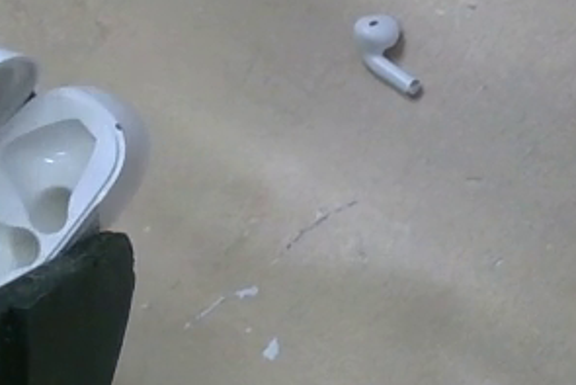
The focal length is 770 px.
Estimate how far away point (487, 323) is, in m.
0.24
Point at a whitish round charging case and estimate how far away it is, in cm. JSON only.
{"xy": [18, 171], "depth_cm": 12.9}
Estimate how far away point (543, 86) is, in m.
0.26
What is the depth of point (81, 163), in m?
0.13
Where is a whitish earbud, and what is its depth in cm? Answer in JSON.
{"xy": [377, 34], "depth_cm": 26.8}
